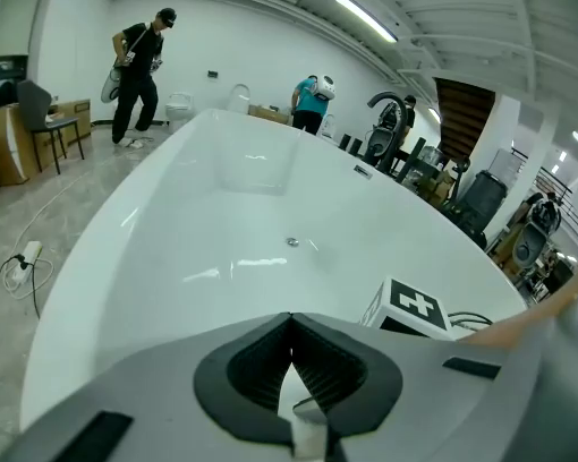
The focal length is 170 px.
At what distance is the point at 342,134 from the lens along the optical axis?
3.64m

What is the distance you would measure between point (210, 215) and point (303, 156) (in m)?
0.70

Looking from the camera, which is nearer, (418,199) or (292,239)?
(418,199)

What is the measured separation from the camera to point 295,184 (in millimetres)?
1130

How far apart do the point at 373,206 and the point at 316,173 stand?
42.6 cm

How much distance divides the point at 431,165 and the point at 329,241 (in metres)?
2.33

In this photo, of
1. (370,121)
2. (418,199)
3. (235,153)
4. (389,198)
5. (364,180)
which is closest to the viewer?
(418,199)

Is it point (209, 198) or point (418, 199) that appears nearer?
point (418, 199)

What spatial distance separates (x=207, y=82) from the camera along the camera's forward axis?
7.244 feet

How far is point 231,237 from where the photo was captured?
0.72 meters

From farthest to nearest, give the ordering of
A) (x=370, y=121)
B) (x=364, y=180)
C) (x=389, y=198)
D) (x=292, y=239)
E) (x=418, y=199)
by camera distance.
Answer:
(x=370, y=121), (x=292, y=239), (x=364, y=180), (x=389, y=198), (x=418, y=199)

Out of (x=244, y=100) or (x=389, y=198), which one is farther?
(x=244, y=100)

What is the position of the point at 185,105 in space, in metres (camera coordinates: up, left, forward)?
(1.896, 1.561, 2.003)

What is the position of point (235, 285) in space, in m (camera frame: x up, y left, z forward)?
(-0.186, 0.181, 0.547)

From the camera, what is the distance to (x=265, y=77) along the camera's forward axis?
8.061ft

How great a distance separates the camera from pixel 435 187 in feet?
7.49

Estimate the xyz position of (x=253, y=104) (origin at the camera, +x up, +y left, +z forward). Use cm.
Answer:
(231.6, 64.9, 267.9)

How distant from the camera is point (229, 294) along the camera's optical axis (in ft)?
1.69

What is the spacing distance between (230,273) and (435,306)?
57.6 centimetres

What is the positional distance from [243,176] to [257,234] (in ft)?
1.55

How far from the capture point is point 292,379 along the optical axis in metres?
0.37

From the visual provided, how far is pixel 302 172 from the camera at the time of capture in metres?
1.07

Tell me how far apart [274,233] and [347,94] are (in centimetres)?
396.7
